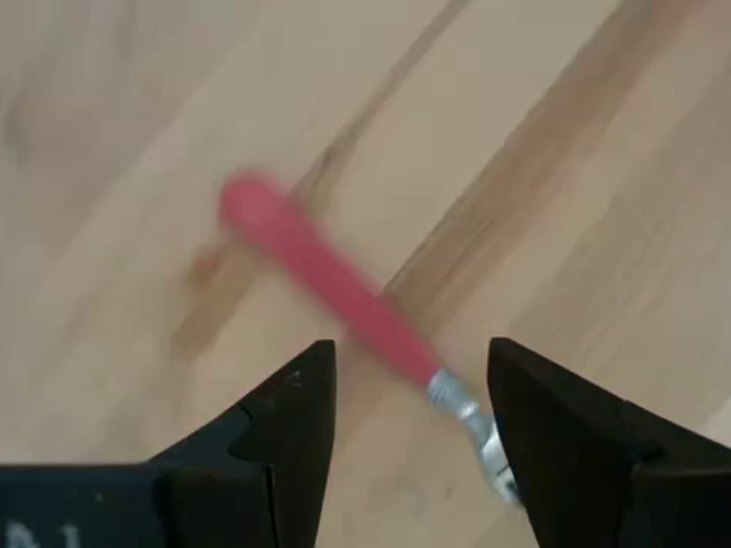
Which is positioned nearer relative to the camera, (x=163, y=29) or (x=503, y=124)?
(x=163, y=29)

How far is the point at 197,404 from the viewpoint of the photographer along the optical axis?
0.186 meters

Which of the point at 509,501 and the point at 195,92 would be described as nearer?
the point at 195,92

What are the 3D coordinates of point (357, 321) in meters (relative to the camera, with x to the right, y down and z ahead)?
(-0.003, 0.018, 0.187)

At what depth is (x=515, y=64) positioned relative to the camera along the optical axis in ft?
0.628

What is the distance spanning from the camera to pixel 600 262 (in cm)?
20.7

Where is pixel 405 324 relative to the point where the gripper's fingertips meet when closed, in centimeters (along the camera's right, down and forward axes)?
(0.7, 0.0, 8.6)

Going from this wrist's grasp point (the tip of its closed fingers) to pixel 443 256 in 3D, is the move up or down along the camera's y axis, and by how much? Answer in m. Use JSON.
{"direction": "up", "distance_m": 0.027}

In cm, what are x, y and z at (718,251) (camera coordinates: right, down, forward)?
(15.5, -1.0, 21.6)

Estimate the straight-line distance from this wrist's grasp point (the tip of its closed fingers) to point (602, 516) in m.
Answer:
0.053

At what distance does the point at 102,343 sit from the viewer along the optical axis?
0.178 m

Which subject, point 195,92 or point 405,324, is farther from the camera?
point 405,324

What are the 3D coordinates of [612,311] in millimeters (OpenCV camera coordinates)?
(106, 16, 211)

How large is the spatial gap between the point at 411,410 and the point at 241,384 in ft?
0.226

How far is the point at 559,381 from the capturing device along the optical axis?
0.265 ft

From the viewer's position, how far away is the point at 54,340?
0.175 meters

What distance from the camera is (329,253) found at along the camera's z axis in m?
0.184

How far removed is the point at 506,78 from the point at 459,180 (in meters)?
0.043

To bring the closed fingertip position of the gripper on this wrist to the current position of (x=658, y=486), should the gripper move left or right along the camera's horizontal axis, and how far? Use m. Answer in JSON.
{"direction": "right", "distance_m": 0.022}

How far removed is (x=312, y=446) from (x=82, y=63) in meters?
0.157

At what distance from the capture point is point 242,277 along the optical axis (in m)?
0.183

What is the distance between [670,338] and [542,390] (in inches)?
6.94

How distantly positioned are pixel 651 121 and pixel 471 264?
96 millimetres

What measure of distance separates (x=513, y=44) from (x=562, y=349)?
0.409 ft

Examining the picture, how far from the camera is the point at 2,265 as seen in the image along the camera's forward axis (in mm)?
170
